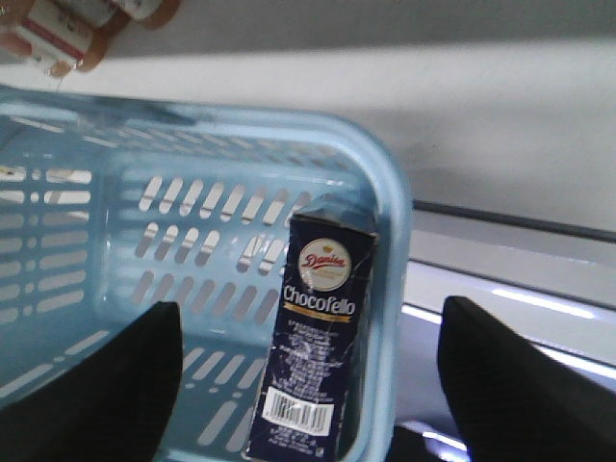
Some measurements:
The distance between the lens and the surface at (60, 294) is 0.383 m.
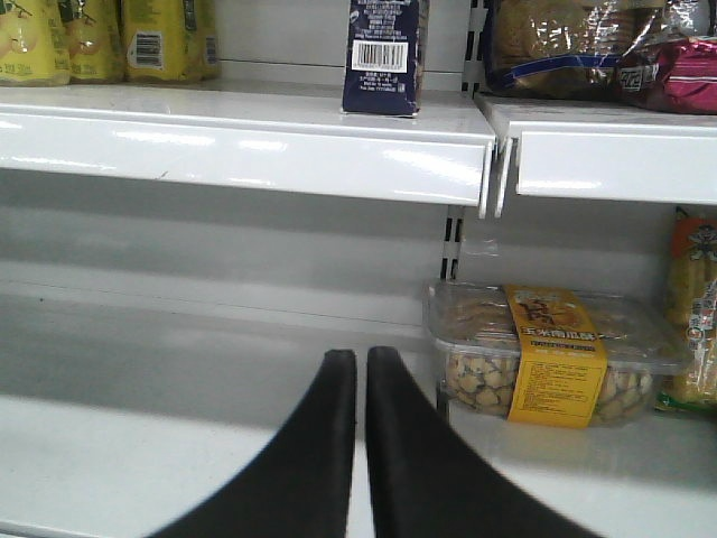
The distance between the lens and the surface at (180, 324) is 0.700 m.
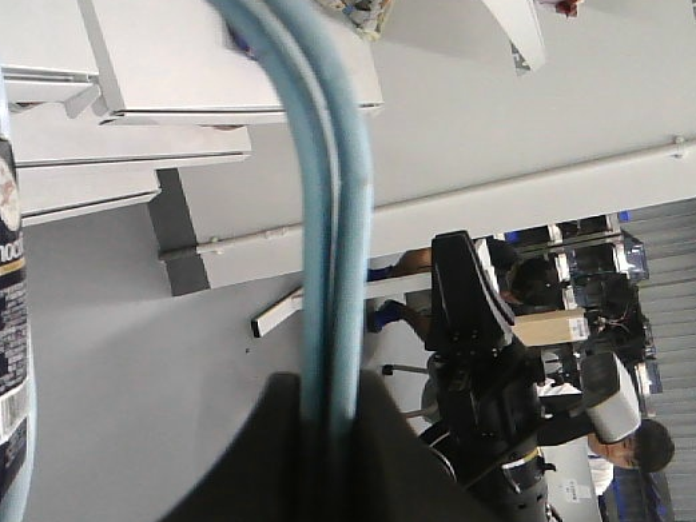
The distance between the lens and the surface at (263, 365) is 2.146 m.
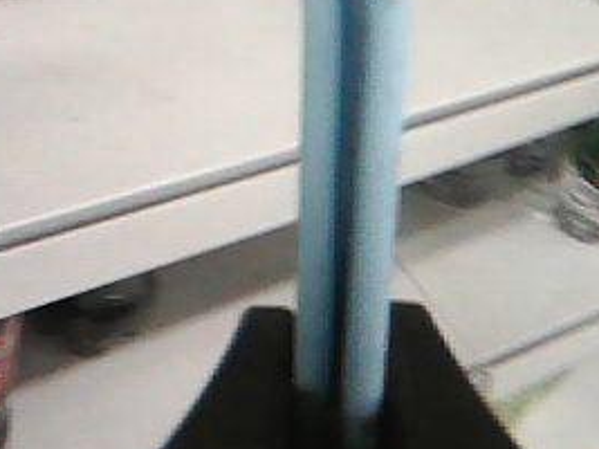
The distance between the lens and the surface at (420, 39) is 0.574 m.
